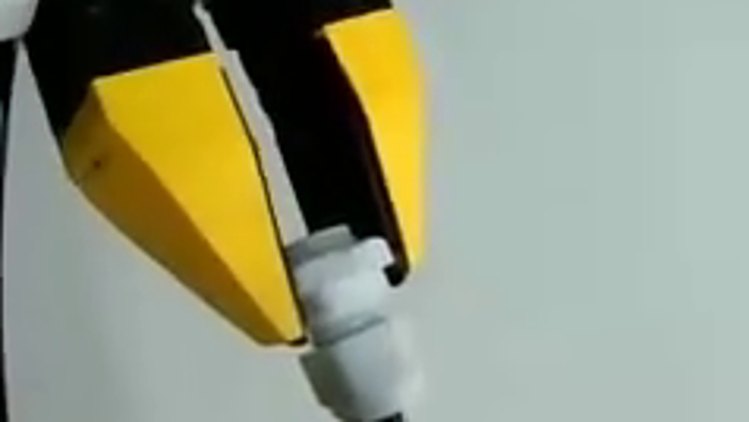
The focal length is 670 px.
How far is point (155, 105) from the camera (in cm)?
9.2
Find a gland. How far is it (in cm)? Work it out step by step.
Position in the image: (357, 332)
Edge pixels: (309, 334), (398, 316)
Size in pixels = √((398 − 309)² + (334 − 316)²) = 91 px
Physical size ≈ 1.5 cm
Depth = focal length × physical size ÷ size in pixels = 670 × 1.5 ÷ 91 = 11.0 cm
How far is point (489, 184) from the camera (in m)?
0.365
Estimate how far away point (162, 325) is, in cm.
26.9
